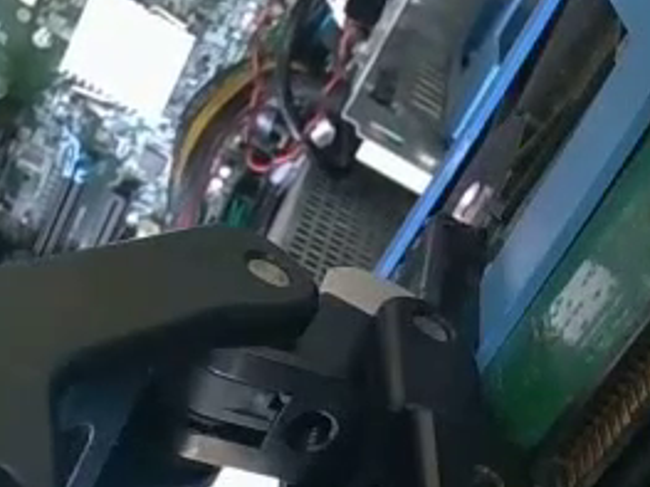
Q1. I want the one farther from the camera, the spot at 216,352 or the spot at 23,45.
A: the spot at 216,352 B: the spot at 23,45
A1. B

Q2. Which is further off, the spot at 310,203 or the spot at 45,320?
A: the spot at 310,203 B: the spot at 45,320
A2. A

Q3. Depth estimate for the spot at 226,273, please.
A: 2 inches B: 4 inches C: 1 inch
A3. B

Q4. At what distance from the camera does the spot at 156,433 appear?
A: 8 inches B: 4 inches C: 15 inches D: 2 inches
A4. B

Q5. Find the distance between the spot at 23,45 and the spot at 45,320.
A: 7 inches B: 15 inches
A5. B

